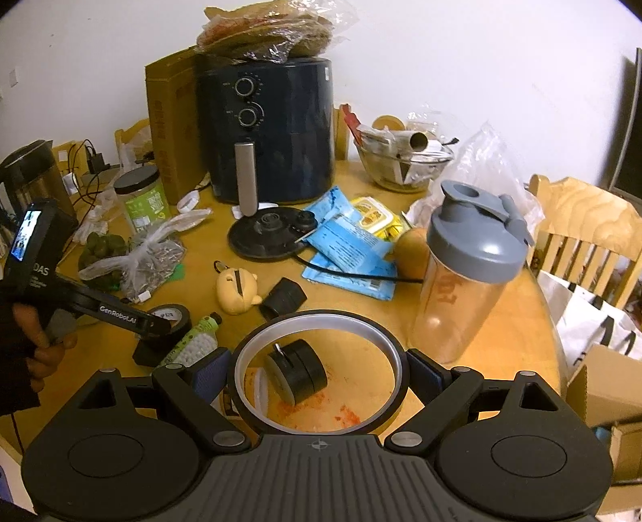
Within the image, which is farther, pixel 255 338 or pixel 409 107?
pixel 409 107

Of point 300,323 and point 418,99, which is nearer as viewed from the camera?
point 300,323

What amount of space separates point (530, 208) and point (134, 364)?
52.2cm

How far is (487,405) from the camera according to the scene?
76 millimetres

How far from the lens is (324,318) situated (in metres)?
0.138

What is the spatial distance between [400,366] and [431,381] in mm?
19

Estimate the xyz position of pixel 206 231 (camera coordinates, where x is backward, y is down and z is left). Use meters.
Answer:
(-0.449, -0.048, 0.180)

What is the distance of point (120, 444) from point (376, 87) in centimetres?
65.9

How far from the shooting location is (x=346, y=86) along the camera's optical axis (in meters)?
0.550

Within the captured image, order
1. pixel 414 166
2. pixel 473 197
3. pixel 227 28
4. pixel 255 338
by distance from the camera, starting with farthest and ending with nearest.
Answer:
pixel 414 166, pixel 227 28, pixel 473 197, pixel 255 338

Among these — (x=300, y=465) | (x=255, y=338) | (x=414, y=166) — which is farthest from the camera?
(x=414, y=166)

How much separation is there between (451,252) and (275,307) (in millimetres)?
190

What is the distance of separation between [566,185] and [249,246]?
1.610 feet

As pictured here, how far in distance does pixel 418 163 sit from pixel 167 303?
42.2 cm

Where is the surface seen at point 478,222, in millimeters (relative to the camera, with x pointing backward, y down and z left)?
(-194, -28, -112)

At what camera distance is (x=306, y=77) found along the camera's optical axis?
372mm

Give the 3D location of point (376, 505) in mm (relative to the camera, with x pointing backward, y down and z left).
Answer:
(-35, 38, -9)

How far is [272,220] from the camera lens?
431mm

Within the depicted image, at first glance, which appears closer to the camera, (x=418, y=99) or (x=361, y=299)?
(x=361, y=299)

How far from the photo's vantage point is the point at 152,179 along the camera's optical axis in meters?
0.402

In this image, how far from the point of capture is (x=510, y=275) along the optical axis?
0.619 feet

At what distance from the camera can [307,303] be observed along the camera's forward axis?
13.48 inches

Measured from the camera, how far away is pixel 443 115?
0.555 m
